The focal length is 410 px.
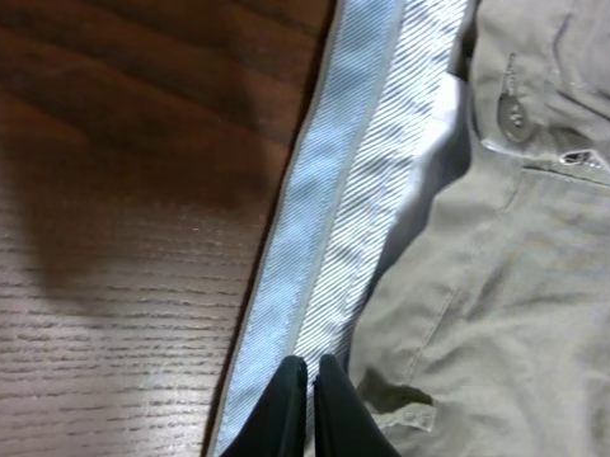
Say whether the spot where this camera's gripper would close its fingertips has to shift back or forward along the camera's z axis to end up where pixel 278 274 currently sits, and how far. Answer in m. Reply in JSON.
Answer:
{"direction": "forward", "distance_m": 0.039}

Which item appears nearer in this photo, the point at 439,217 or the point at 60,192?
the point at 60,192

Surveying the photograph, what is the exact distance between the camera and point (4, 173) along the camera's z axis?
0.330 feet

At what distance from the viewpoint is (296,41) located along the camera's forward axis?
0.390ft

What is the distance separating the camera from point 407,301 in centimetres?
15.7

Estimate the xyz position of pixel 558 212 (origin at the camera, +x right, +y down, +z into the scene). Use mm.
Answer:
(105, -7, 171)

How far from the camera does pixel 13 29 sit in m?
0.09

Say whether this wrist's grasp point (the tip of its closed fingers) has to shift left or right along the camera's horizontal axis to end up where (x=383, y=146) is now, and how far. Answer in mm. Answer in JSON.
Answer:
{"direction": "right", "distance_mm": 27}

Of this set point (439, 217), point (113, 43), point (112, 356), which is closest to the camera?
point (113, 43)

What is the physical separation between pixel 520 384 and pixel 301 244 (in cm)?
13.6

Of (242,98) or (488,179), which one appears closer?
(242,98)

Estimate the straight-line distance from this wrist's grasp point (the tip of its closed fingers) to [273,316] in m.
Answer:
0.04

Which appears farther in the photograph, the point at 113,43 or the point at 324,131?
the point at 324,131

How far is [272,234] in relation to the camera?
0.13 m

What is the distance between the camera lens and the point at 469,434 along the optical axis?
0.19 m

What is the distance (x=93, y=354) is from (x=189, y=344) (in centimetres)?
2.8

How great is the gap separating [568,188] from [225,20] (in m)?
0.15

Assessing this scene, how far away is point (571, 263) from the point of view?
0.18 meters

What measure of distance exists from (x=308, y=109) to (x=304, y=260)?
4.8cm

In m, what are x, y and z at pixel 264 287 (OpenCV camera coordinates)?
(-0.013, 0.019, 0.134)

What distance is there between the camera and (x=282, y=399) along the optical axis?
0.232 ft

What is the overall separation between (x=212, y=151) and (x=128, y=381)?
0.08 metres

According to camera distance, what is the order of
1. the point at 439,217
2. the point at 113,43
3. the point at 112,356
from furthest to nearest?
the point at 439,217
the point at 112,356
the point at 113,43

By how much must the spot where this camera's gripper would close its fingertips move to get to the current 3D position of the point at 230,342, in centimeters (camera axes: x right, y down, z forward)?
(-2.3, 0.4, 4.3)

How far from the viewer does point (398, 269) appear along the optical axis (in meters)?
0.15

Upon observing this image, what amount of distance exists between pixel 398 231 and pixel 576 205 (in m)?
0.09

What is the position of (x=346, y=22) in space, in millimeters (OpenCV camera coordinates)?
(12, -60, 120)
